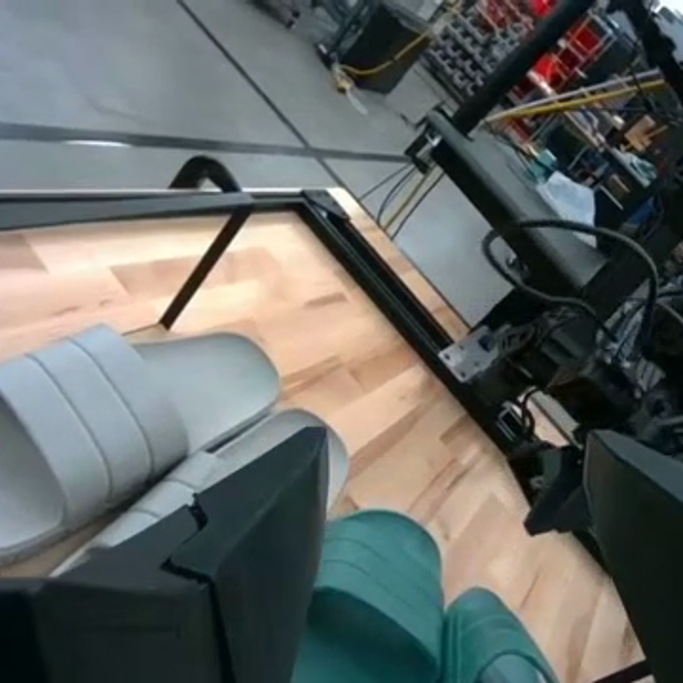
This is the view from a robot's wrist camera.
From the tips of the fingers, how far is it to the wide strap at x=92, y=452, in meters?
Answer: 0.281 meters
What forward distance along the gripper's pointing direction separates the fingertips from the grey slide at x=38, y=444, in meters?
Answer: 0.179 meters
Measure the sideways offset of the grey slide at x=38, y=444 from the jaws. (in meters)
Answer: Left 0.197 meters
